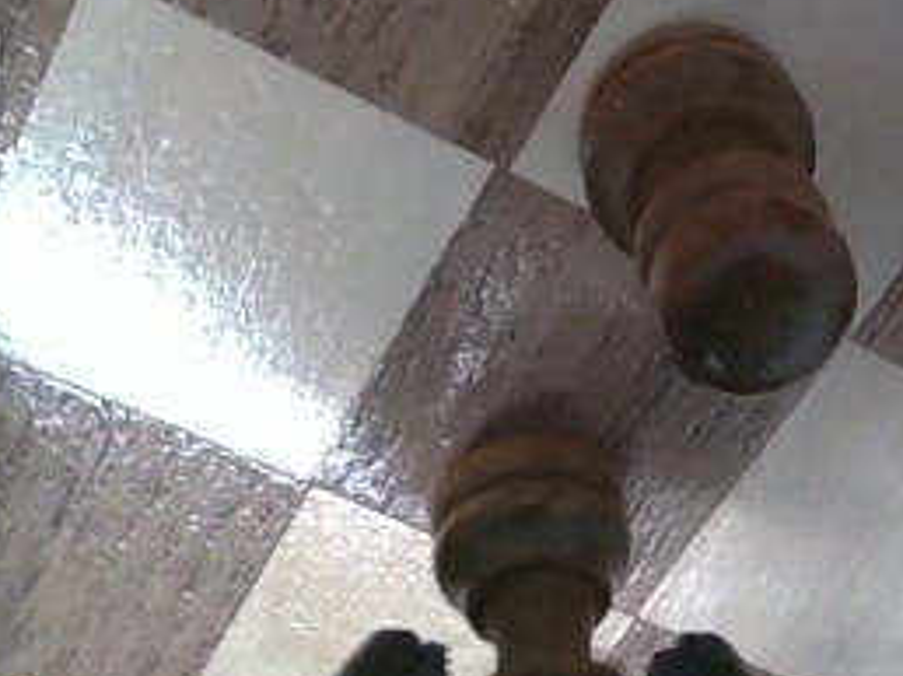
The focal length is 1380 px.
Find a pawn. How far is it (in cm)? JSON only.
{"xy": [694, 120], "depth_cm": 8.4}
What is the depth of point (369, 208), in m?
0.097
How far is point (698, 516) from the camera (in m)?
0.110
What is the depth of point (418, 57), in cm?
9.2
